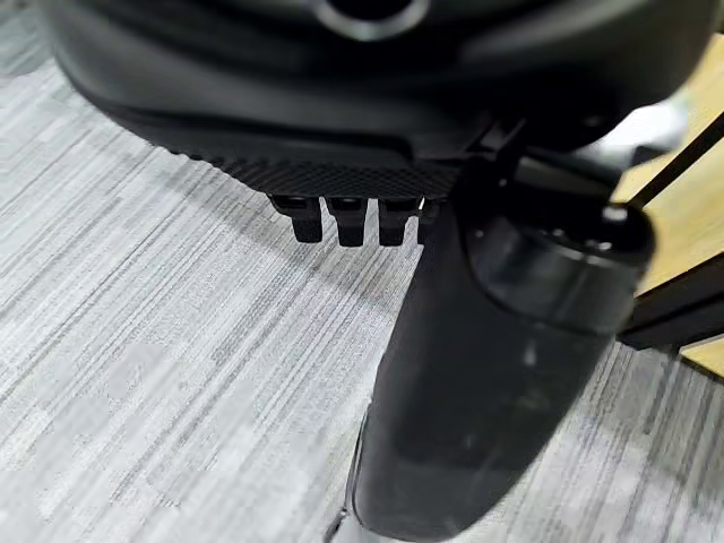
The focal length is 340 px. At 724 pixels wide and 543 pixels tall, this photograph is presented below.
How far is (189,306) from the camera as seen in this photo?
0.668 metres

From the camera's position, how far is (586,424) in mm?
571

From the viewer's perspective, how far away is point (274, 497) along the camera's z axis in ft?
1.781

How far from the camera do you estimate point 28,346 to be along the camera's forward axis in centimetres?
63.8

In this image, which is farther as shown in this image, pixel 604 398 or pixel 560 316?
pixel 604 398

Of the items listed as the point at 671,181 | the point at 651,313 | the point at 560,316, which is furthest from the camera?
the point at 651,313

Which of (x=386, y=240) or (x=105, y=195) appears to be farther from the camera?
(x=105, y=195)

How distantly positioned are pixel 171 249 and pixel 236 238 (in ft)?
0.448

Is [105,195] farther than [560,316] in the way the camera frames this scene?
Yes

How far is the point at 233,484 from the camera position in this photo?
1.805 ft

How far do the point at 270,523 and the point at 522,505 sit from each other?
1.272ft

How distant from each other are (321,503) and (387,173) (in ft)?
1.964

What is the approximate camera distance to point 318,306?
0.662 m

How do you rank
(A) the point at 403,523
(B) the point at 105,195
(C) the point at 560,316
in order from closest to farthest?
(C) the point at 560,316 → (A) the point at 403,523 → (B) the point at 105,195

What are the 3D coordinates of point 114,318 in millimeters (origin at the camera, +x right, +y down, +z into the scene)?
(-513, 60, 660)

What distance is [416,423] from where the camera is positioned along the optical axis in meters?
0.072

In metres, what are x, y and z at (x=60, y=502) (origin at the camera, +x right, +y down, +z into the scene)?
(-0.516, 0.346, 0.541)

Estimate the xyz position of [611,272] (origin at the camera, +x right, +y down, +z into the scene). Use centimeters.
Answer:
(3.2, -0.2, 4.8)

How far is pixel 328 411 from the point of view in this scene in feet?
1.933

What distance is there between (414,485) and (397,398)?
0.92 inches

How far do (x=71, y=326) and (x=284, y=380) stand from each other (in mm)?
434

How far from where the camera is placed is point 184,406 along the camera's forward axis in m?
0.597

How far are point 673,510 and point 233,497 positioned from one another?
685 mm
